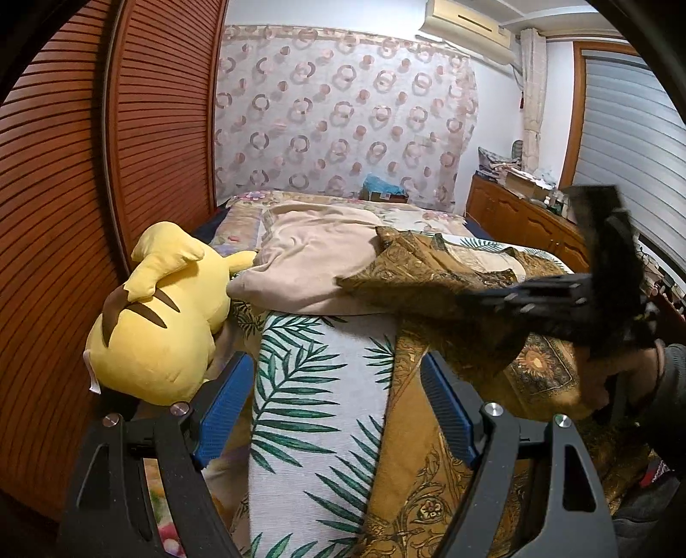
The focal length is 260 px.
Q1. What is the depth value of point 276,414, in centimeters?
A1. Around 17.1 cm.

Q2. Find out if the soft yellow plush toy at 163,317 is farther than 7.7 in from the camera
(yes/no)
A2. Yes.

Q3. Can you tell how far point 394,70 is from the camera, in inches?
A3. Around 59.3 in.

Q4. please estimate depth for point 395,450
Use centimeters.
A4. Around 15.4 cm.

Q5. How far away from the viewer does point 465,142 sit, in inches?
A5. Around 73.0 in.

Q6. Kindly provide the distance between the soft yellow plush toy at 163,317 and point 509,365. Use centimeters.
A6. Around 47.8 cm.

